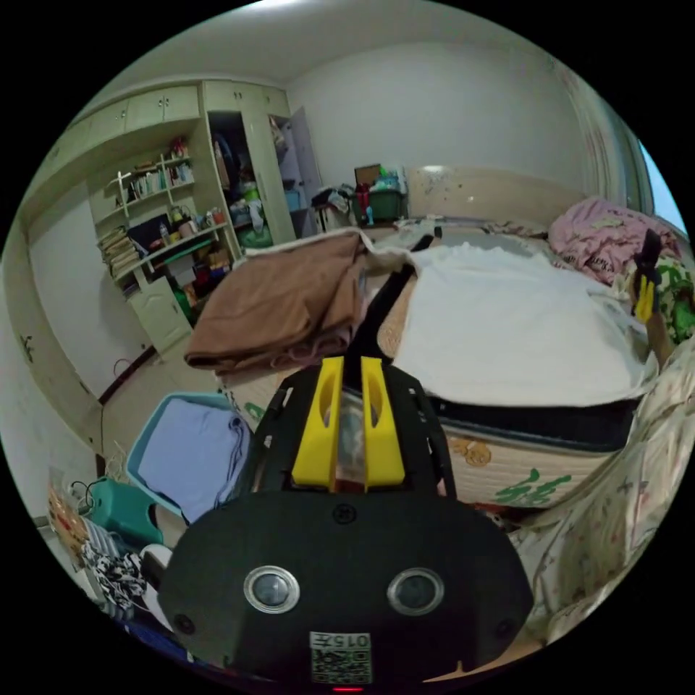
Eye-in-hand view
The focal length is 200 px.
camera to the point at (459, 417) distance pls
0.9 feet
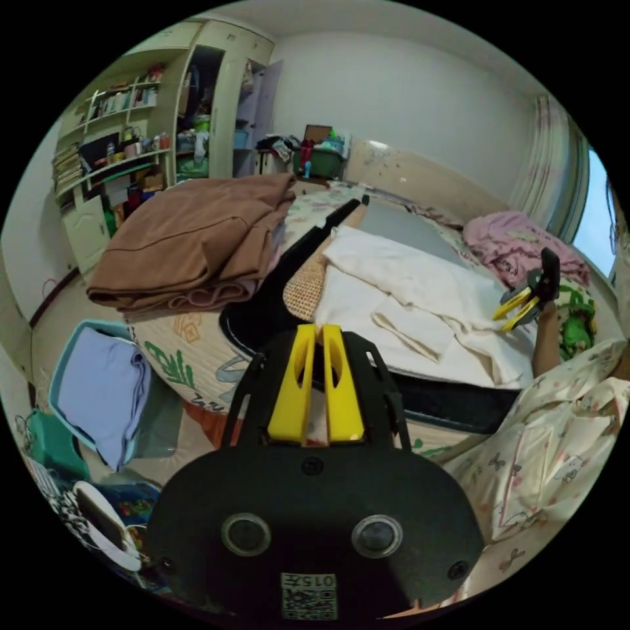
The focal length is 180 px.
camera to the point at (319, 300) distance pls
1.2 feet
